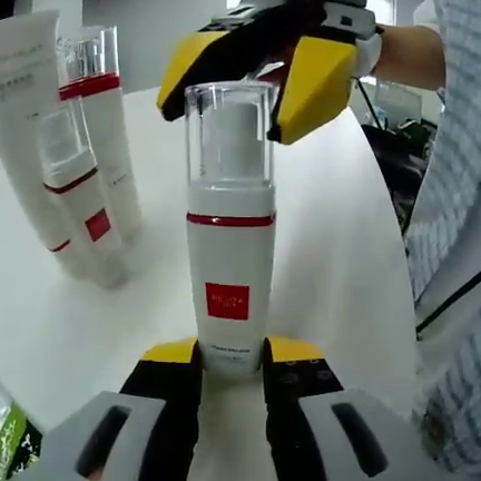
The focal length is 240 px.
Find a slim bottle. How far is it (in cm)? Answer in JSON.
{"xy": [232, 193], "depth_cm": 6.6}
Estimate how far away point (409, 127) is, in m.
1.23
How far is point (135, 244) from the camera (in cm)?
17.3
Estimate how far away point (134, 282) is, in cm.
14.5
